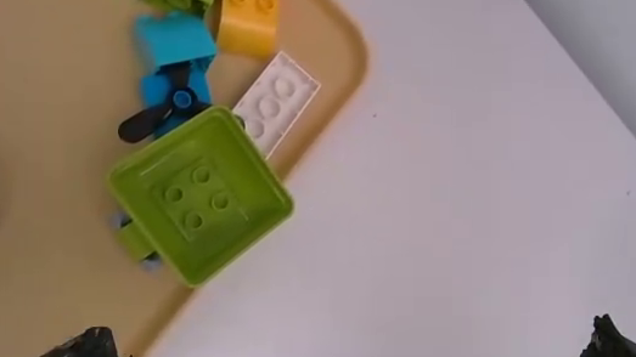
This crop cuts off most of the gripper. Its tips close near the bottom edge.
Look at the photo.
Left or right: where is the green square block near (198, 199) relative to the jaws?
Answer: Left
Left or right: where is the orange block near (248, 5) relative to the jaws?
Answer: Left
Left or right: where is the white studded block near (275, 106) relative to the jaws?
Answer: Left
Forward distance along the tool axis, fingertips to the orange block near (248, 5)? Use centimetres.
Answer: About 21.6 centimetres
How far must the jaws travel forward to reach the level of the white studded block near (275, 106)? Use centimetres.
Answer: About 19.9 centimetres
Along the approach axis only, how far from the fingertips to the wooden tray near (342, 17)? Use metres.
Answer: About 0.255 metres
